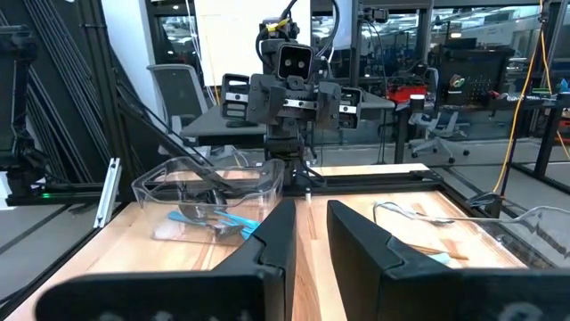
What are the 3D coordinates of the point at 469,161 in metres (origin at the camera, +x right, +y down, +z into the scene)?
(2.016, 0.024, 3.214)

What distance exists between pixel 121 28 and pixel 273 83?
3.310 m

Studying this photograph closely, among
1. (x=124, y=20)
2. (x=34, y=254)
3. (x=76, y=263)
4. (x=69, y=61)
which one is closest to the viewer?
(x=76, y=263)

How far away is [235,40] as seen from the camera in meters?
2.931

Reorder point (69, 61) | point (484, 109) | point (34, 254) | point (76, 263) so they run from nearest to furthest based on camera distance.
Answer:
point (76, 263), point (34, 254), point (484, 109), point (69, 61)

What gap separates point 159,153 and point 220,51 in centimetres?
258.8

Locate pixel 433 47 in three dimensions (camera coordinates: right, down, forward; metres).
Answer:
(1.647, -1.293, 3.298)

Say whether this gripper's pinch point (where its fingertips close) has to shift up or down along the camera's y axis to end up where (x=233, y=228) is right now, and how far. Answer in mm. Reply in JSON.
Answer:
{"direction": "down", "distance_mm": 107}

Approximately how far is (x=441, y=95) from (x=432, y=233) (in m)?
1.943

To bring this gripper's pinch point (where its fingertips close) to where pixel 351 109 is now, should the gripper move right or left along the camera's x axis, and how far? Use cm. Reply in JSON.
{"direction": "right", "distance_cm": 7.1}

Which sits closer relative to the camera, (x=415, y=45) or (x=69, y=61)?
(x=69, y=61)

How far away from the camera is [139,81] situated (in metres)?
3.060

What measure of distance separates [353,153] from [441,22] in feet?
5.874

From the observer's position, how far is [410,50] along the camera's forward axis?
3322 mm

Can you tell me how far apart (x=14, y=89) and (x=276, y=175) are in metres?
0.540

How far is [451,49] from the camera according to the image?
201.4cm

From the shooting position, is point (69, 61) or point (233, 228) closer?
point (233, 228)

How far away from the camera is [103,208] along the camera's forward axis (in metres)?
0.590

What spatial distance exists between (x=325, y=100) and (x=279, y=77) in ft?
0.264

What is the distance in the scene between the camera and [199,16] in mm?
2878

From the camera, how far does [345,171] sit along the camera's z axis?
79.4cm

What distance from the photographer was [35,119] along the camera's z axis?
7.555 ft

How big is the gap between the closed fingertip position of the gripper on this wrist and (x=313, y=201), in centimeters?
54.7

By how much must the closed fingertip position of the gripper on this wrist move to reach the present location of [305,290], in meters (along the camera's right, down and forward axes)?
(0.010, 0.165, 0.294)

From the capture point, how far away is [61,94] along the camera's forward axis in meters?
2.378

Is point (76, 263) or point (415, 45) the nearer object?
point (76, 263)

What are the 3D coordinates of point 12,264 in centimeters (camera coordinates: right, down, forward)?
(-164.1, 61.5, 167.8)
